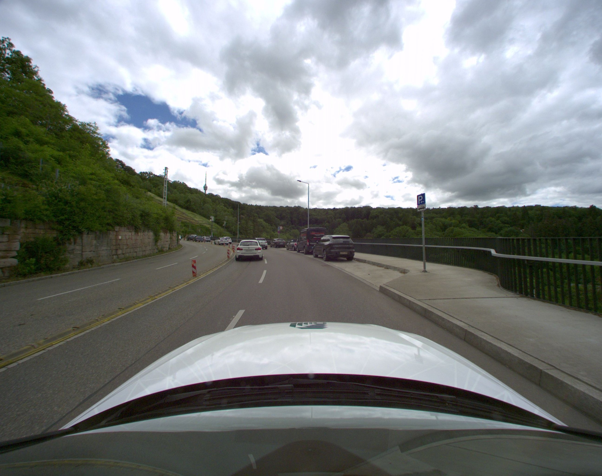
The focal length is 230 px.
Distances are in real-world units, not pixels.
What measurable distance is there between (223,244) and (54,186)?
27.0 m

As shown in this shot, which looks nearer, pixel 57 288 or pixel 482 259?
pixel 57 288

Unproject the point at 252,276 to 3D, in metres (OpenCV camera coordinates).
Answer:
(-2.11, 1.60, 9.06)

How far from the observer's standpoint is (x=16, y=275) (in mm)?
8550

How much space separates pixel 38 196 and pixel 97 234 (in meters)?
3.08

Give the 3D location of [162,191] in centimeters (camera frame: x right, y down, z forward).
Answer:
(-1599, -503, 2520)

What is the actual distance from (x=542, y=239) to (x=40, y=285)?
49.2 feet

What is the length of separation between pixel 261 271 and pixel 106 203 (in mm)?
10527

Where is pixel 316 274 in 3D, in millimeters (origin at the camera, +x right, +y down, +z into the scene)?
(477, 1589, 9690)

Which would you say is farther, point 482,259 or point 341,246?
point 341,246

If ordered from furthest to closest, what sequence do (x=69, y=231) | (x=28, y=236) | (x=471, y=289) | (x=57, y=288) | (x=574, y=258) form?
1. (x=69, y=231)
2. (x=28, y=236)
3. (x=57, y=288)
4. (x=471, y=289)
5. (x=574, y=258)

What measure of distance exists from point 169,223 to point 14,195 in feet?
52.3

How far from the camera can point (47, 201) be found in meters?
10.7

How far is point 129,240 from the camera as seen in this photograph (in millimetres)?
15634

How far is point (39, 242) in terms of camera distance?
9.63m

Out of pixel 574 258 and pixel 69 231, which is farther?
pixel 69 231

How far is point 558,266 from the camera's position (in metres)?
4.44

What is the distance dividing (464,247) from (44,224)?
61.2 feet

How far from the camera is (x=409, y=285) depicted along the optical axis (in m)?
6.23

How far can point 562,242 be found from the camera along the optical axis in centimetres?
432

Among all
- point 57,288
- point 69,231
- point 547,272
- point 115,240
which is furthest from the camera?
point 115,240

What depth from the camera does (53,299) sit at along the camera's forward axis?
6.14 metres

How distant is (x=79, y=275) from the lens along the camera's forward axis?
10175 millimetres
